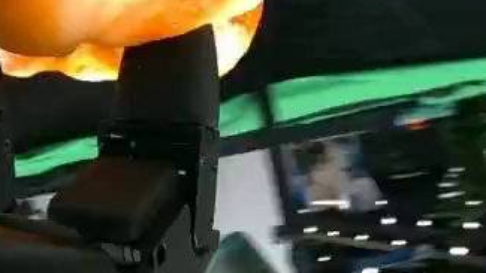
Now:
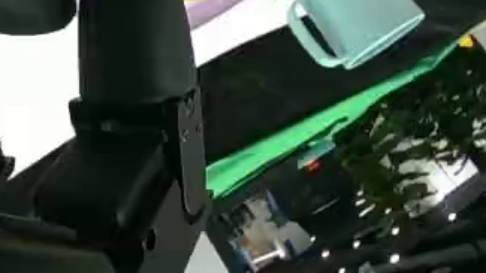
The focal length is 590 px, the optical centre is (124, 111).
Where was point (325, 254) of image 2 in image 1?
[388, 221]
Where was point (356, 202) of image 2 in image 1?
[442, 183]
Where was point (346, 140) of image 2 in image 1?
[460, 115]
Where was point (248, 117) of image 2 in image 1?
[366, 38]
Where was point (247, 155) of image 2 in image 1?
[347, 82]
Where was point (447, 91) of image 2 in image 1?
out of view
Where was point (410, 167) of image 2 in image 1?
out of view
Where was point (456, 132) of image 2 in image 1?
out of view
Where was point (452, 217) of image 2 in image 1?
out of view
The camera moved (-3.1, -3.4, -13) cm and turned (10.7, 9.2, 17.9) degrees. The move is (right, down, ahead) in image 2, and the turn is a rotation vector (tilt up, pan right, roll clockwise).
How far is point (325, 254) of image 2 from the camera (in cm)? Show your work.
Match in image 1: (388, 221)
Lens distortion: small
Corrected for the turn = (388, 221) rotated by (-10.7, -9.2, -17.9) degrees = (327, 256)
Disparity in x = 327 - 325 = 2 px, too small to triangulate
Estimated depth ~ 392.5 cm
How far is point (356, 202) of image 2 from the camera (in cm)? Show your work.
Match in image 1: (442, 183)
Lens distortion: small
Corrected for the turn = (442, 183) rotated by (-10.7, -9.2, -17.9) degrees = (358, 203)
Disparity in x = 358 - 356 = 2 px, too small to triangulate
Estimated depth ~ 367.2 cm
